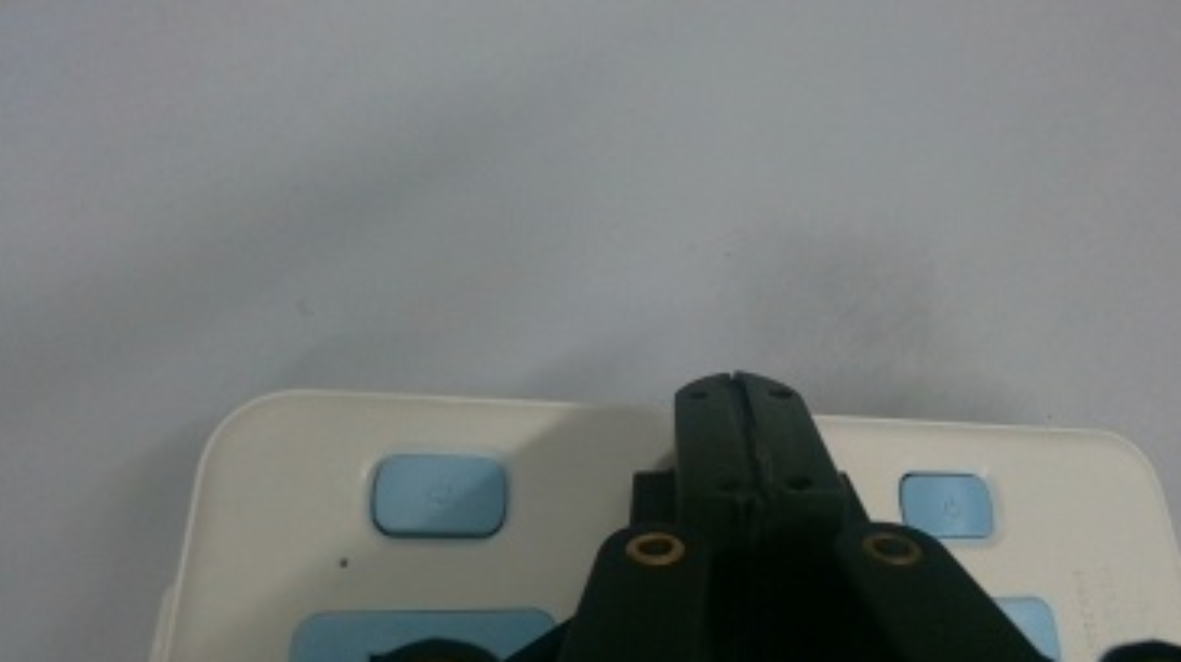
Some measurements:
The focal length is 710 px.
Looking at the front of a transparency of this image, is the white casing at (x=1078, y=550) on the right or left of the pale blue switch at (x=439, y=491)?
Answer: right
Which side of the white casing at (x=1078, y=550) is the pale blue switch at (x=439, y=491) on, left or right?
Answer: left
